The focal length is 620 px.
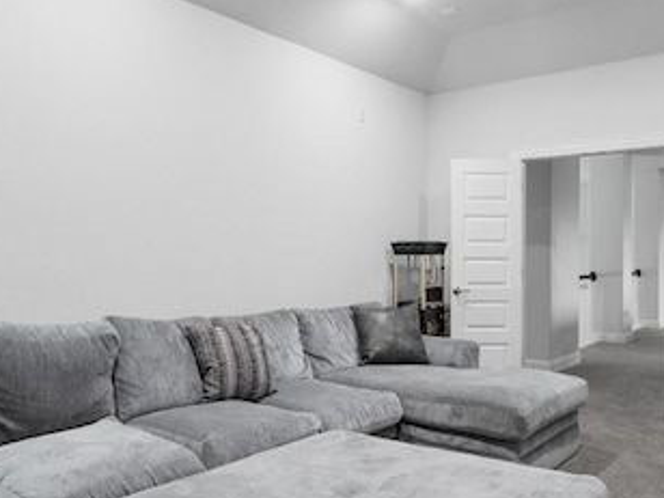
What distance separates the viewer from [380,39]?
197 inches

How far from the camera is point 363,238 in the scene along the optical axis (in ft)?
17.5

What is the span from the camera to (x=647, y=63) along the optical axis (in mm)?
4837

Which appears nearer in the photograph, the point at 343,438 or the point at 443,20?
the point at 343,438

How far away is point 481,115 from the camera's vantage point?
5.79 m

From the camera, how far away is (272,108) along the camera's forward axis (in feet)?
14.8

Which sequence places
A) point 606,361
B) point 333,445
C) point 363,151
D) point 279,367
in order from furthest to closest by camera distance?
point 606,361
point 363,151
point 279,367
point 333,445

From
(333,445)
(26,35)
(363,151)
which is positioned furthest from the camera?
(363,151)

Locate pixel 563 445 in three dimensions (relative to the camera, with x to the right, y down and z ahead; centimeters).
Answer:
(138, 116, 362)

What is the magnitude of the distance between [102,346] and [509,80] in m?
4.25

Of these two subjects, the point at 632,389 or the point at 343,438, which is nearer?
the point at 343,438

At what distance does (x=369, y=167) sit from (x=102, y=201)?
98.1 inches

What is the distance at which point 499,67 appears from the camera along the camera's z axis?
5.48m

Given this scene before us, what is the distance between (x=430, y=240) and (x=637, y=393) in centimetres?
231

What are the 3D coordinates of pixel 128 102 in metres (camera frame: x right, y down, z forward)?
(-1.16, -0.84, 3.65)

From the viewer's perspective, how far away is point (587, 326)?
838 cm

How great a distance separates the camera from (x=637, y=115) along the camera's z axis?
16.0ft

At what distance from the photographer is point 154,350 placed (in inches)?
129

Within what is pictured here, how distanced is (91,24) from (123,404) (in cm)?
204

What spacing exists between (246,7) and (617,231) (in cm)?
692

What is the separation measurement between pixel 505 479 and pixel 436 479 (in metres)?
0.24

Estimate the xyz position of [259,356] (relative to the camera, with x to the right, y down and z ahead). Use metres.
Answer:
(-0.40, 0.61, 3.54)
